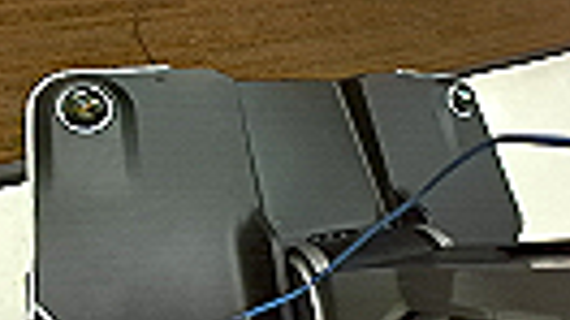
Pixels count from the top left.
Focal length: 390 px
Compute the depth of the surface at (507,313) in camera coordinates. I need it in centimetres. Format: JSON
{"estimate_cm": 20.1}
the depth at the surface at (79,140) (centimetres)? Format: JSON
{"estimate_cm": 42.6}
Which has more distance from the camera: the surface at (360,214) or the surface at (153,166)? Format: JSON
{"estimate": "surface at (360,214)"}
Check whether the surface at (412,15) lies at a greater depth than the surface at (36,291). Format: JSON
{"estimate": true}
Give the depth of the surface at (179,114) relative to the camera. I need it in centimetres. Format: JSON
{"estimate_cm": 47.0}
